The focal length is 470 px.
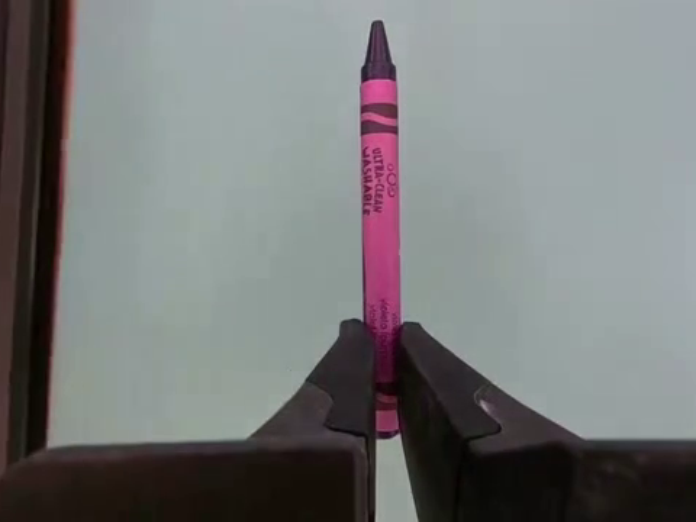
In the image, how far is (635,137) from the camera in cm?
15.9

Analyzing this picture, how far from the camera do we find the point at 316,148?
0.16 meters

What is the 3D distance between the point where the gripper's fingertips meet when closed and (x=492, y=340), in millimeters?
62

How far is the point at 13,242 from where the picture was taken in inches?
5.75

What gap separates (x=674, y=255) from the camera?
159 mm

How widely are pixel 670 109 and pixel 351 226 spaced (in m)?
0.12

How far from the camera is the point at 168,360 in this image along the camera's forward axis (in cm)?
15.4

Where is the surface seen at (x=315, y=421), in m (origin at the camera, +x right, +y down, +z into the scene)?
(-0.004, 0.022, 0.063)

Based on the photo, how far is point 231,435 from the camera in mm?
154

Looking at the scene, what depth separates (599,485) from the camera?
0.117 feet

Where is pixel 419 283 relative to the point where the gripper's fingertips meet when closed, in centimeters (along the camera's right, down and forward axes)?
(1.5, -1.3, 4.8)

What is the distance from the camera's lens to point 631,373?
0.16 m

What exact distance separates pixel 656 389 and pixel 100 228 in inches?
7.62

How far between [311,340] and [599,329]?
9.7 cm

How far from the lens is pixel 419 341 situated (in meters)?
0.09

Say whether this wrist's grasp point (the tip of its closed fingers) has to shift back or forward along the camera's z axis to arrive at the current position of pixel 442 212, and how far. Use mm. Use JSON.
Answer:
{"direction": "forward", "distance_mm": 48}

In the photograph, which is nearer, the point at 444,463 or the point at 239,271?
the point at 444,463

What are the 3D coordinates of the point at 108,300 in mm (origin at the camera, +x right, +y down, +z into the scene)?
(-80, 13, 154)

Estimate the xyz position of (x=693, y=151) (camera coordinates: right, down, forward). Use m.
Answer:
(0.117, -0.037, 0.160)

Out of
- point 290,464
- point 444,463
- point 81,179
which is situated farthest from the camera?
point 81,179

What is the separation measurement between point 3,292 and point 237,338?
7.5 cm

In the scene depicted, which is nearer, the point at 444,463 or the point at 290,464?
the point at 290,464

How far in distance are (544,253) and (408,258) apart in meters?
0.05

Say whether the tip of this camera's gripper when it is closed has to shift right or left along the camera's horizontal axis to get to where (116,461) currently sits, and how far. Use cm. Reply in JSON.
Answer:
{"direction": "left", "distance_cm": 2.6}

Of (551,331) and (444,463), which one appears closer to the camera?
(444,463)

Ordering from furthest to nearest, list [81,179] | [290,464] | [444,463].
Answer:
[81,179], [444,463], [290,464]

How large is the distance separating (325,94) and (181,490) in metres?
0.14
